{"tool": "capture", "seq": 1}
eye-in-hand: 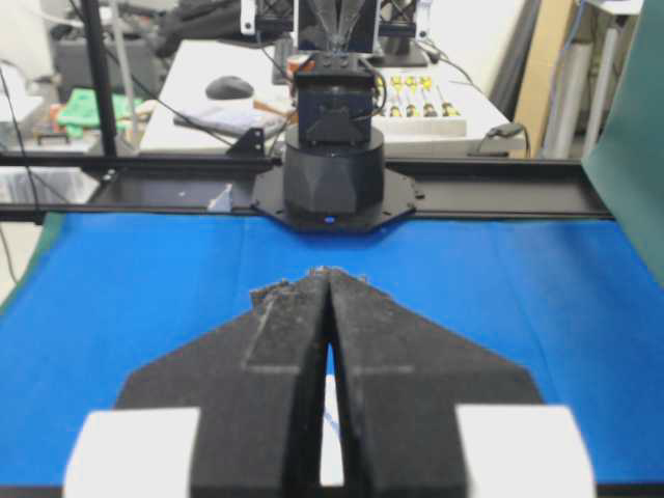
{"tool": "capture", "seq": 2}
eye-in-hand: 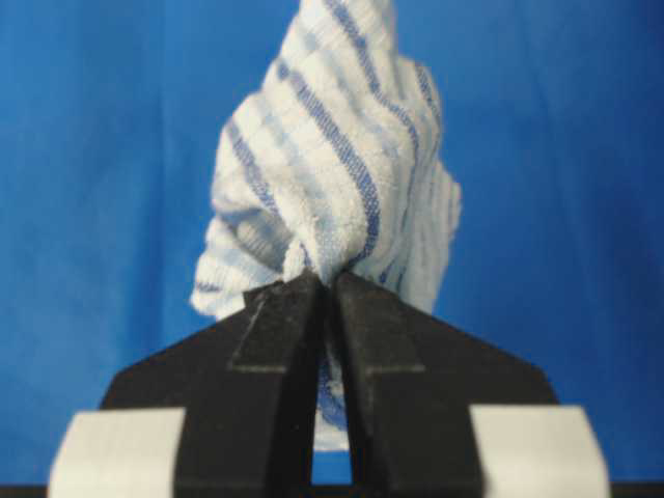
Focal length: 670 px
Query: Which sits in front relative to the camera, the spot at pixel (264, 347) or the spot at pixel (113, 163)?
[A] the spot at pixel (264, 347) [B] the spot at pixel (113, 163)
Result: A
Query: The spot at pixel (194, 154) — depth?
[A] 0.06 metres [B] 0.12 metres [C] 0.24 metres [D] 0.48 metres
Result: D
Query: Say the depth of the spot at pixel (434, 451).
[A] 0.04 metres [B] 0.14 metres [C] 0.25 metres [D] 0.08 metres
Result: D
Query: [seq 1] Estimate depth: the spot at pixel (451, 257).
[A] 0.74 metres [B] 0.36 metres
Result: A
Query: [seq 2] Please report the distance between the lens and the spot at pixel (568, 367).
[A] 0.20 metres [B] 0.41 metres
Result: B
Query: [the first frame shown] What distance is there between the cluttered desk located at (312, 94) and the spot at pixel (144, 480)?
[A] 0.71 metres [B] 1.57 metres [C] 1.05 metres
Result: A
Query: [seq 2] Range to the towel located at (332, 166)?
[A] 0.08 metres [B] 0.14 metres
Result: B
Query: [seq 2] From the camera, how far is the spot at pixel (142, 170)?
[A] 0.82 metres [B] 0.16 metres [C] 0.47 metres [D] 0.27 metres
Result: C
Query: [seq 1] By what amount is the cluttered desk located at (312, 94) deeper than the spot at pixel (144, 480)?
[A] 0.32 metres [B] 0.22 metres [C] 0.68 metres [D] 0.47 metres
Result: C
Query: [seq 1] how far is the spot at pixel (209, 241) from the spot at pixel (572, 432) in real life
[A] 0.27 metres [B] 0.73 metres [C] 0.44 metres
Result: B
